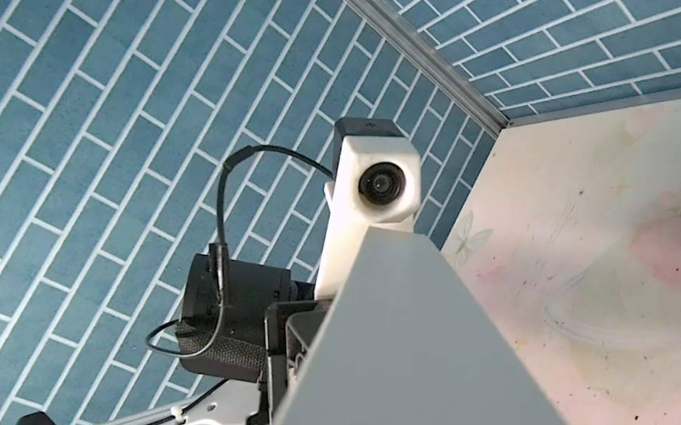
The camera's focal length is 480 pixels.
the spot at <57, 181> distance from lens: 73.2 cm
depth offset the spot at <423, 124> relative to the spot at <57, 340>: 15.7 cm
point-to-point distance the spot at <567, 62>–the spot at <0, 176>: 77.3 cm
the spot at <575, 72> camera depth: 68.3 cm
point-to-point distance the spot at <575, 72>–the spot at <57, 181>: 73.6 cm
